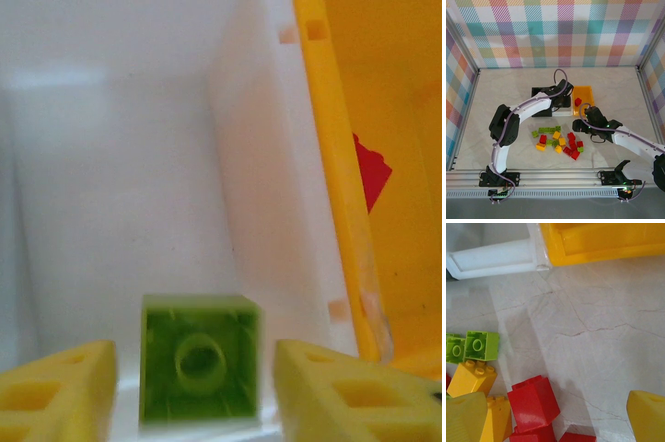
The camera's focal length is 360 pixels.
Input: The gripper tips — how far from the white bin seen at <115, 184>? Report lengths in cm. Reply in plain English.
Output: The gap is 10.7 cm.
Input: The gripper tips — how far from the orange bin seen at <418, 120>? Report lengths in cm. Reply in plain English.
Output: The gap is 19.7 cm.
